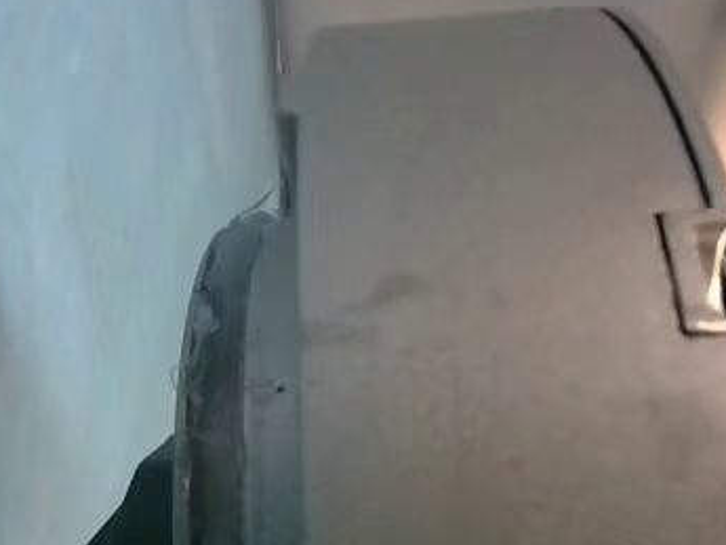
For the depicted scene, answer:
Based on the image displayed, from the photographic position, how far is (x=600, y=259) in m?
0.062

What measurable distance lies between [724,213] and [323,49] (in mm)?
38

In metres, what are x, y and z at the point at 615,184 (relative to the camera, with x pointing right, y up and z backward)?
(0.020, 0.007, -0.065)

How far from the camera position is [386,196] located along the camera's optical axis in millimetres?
65

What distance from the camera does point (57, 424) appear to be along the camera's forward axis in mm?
219

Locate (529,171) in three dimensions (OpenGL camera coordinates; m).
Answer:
(0.013, 0.008, -0.066)

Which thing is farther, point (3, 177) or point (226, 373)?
point (3, 177)

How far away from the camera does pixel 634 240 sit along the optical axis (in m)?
0.063

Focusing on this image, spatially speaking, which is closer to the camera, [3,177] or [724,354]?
[724,354]

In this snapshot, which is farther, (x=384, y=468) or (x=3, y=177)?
(x=3, y=177)

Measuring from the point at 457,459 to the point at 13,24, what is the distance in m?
0.174

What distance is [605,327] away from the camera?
60mm

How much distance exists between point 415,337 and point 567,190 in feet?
0.057

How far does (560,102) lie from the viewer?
70 millimetres

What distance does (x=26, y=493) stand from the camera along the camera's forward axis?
0.198 metres

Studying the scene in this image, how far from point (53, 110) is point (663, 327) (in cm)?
19.5

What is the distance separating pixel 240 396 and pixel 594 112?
3.7 centimetres

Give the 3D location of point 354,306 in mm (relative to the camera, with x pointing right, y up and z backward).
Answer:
(-1, -3, -60)

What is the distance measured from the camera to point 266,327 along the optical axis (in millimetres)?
69

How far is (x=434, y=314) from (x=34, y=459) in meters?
0.174

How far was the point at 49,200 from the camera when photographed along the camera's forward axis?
21.8cm
